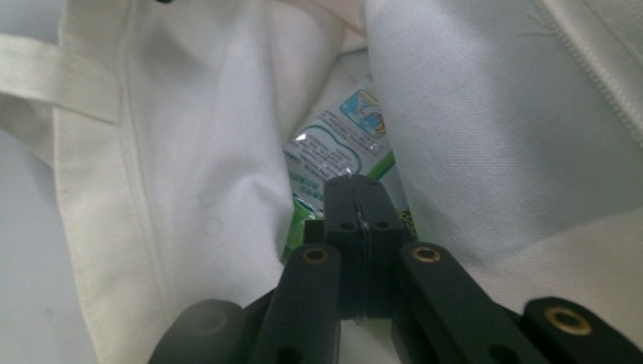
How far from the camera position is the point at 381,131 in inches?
6.80

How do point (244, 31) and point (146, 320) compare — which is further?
point (244, 31)

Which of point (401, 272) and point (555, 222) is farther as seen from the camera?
point (555, 222)

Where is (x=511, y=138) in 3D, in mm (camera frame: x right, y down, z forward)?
(65, -15, 112)

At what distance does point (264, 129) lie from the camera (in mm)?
151

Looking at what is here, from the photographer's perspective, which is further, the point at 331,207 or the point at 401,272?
the point at 331,207

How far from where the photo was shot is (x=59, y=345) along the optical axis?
160 millimetres

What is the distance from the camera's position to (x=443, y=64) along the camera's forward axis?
12.5 cm

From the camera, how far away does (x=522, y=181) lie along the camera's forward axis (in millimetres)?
111

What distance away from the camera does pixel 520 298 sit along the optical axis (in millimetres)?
90

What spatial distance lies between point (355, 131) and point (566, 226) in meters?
0.099

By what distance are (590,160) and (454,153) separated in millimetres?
40

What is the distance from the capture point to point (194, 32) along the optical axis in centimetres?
17.0

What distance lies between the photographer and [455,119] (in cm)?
12.3

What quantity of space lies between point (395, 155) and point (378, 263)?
0.248ft

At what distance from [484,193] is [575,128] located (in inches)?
1.28

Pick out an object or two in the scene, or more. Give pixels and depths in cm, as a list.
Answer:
- green packet (338, 155): 16.5 cm

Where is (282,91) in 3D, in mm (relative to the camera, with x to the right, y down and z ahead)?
(-22, -51, 188)
